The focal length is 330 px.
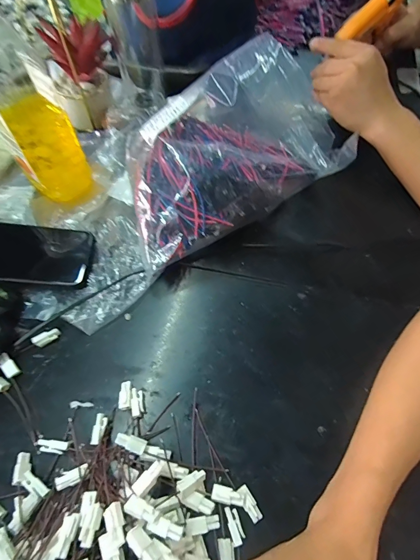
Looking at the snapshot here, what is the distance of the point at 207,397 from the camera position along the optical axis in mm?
308

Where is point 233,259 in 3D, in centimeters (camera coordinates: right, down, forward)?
(2.8, -2.5, 39.1)

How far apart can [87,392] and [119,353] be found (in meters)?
0.046

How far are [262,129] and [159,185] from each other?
0.694 ft

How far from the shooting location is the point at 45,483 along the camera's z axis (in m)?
0.268

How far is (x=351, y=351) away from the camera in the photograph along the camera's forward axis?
0.332 metres

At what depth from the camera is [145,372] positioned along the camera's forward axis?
32.7cm

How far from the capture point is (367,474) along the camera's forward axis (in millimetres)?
235

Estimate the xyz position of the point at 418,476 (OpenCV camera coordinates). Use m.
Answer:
(0.157, 0.148, 0.250)

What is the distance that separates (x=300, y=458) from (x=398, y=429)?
8.4 cm

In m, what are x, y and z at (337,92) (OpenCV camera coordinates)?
(0.166, -0.244, 0.430)

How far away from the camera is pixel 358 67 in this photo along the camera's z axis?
1.313ft

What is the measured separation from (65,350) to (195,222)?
0.191 m

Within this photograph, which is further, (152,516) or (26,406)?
(26,406)

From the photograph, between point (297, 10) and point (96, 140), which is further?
point (297, 10)

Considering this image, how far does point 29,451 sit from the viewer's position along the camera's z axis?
291 millimetres

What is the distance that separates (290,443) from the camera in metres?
0.289

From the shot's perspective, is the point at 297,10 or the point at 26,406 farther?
the point at 297,10

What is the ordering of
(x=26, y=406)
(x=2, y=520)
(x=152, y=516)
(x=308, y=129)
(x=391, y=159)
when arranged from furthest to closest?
(x=308, y=129) → (x=391, y=159) → (x=26, y=406) → (x=2, y=520) → (x=152, y=516)

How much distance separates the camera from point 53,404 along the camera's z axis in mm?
313

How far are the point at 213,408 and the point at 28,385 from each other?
0.596 ft

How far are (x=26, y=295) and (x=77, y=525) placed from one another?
0.772 ft

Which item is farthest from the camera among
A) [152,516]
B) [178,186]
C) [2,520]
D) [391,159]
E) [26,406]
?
[391,159]
